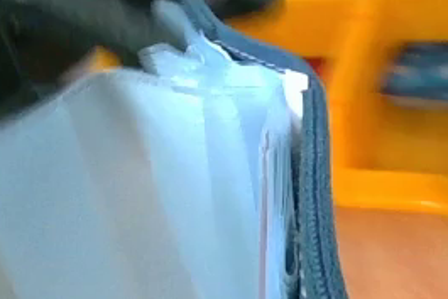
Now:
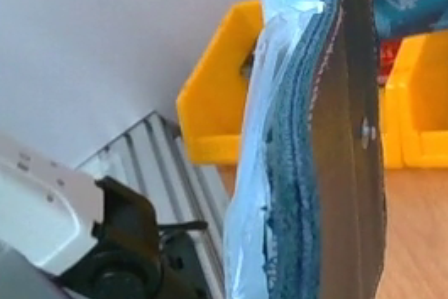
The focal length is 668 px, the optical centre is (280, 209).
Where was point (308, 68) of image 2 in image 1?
moved
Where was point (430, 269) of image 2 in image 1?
out of view
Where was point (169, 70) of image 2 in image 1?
hidden
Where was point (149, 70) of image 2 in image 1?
hidden
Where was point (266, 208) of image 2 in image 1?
moved
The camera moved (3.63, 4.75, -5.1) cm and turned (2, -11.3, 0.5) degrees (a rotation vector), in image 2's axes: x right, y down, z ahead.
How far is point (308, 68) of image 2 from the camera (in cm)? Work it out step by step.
Match in image 1: it moved, so can't triangulate
Estimated depth ≈ 8.7 cm
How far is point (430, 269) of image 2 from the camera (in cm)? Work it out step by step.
Match in image 1: out of view, so can't triangulate
Estimated depth ≈ 49.8 cm
